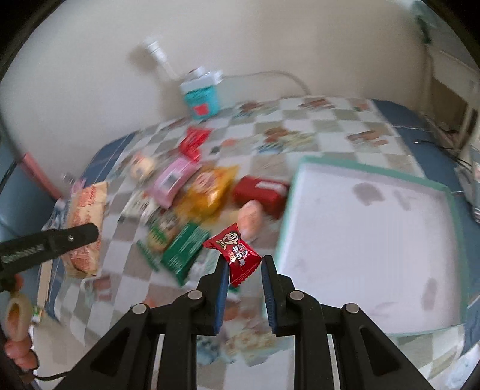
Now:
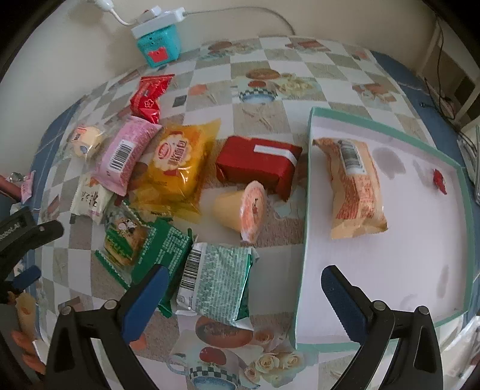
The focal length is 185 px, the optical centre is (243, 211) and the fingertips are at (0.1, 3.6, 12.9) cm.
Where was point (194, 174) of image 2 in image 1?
[219, 197]
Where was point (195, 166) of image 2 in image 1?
[220, 192]
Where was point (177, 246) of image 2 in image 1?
[198, 238]
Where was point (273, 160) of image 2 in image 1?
[267, 191]
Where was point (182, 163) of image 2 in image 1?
[211, 189]
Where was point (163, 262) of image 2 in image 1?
[186, 249]
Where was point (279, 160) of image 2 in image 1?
[271, 192]
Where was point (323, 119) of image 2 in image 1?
[310, 164]
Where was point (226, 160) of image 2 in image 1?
[239, 189]
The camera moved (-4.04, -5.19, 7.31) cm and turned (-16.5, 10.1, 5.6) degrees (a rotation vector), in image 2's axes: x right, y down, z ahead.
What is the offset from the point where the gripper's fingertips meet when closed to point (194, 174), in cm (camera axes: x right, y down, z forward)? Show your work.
Same point in image 1: (219, 197)
Lens distortion: small
Without the rotation = (219, 197) rotated by (16.5, -10.1, -5.6) degrees = (177, 143)
Disparity in y = 143 - 174 = -31 px
Pixels from centre = 143 - 211 = -68 px
Depth = (focal length · move down - pixels from centre · move ahead) / disparity = (185 · (-5.19) - (-68) · 7.31) / (-31) = (-960.15 - (-497.08)) / (-31) = -463.07 / (-31) = 14.9 cm
Right of the camera ≈ -4.1 cm
Down from the camera ≈ -3.1 cm
From the fingertips = (right, down, depth) - fingertips = (-4.1, -3.1, 14.9) - (0.1, 3.6, 12.9) = (-4.2, -6.7, 2.0) cm
Would the fingertips close on that exact spot? no
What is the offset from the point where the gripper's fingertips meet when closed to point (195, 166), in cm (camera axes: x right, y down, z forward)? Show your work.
Same point in image 1: (220, 192)
Lens distortion: too large to triangulate
Depth ≈ 15.9 cm
Right of the camera ≈ -4.3 cm
Down from the camera ≈ -4.1 cm
From the fingertips = (right, down, depth) - fingertips = (-4.3, -4.1, 15.9) - (0.1, 3.6, 12.9) = (-4.4, -7.7, 3.0) cm
Would the fingertips close on that exact spot? no
